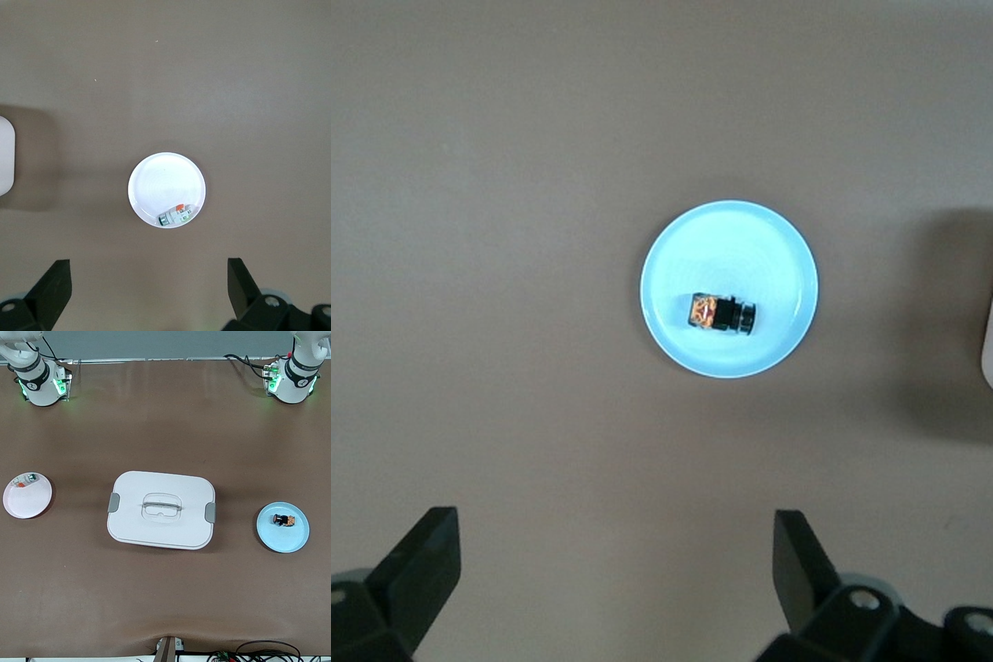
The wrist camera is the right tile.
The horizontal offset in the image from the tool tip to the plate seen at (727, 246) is 4 in to the right.
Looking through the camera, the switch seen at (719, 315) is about 22 in away.
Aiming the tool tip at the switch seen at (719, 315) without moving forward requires 3 in to the right and 2 in up.
